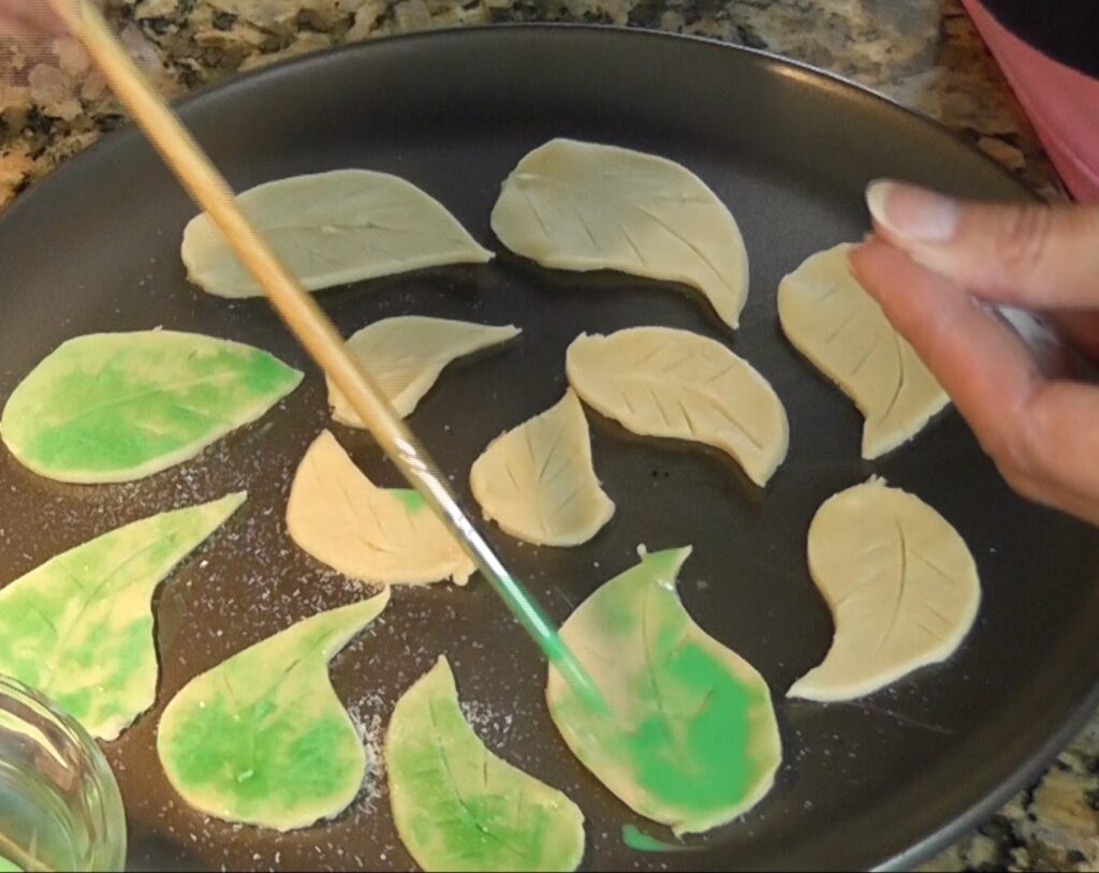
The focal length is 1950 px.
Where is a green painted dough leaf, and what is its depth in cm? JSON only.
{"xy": [668, 705], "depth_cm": 34.8}
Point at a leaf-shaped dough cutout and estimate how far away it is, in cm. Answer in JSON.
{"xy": [333, 233], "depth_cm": 41.7}
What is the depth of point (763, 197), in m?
0.425
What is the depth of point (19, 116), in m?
0.449
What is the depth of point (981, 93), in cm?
44.2
